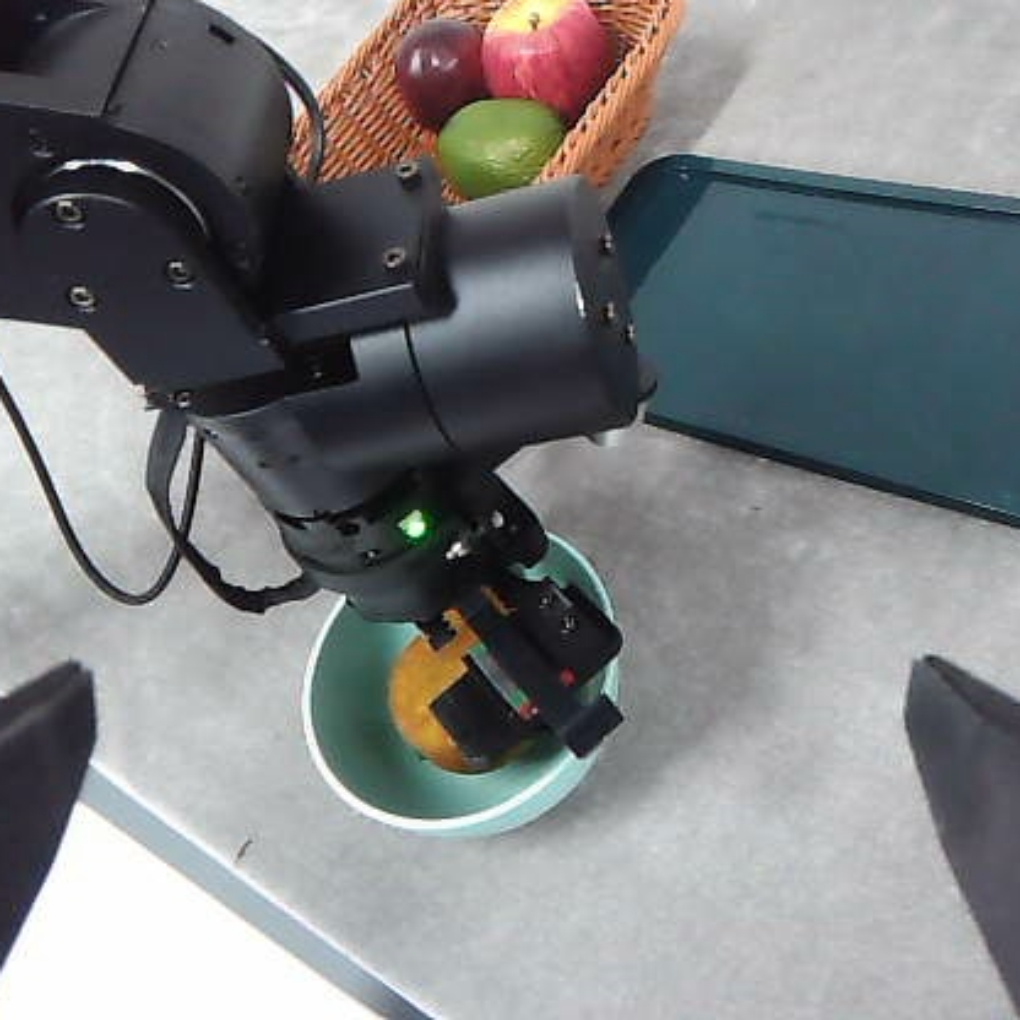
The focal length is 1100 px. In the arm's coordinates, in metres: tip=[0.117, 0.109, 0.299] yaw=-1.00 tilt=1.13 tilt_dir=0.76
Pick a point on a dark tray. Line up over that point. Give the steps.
Dark tray: pixel (898, 334)
Going straight down, the gripper lands: below the image
Gap right in the image ≈ 0.080 m
Gap up in the image ≈ 0.295 m
Image right, in the arm's axes = (cos(yaw), sin(yaw)) = (cos(-1.00), sin(-1.00)) = (0.540, -0.841)
Image up, in the arm's axes = (-sin(yaw), cos(yaw)) = (0.841, 0.540)
Move = gap right × image right + gap up × image up = 0.080 × (0.540, -0.841) + 0.295 × (0.841, 0.540) = (0.291, 0.092) m
Goal = tip + move = (0.117, 0.109) + (0.291, 0.092) = (0.408, 0.201) m
Length of the move = √(0.291² + 0.092²) = 0.305 m
Lined up before the move (within 0.02 m)? 0.305 ≥ 0.02, so no
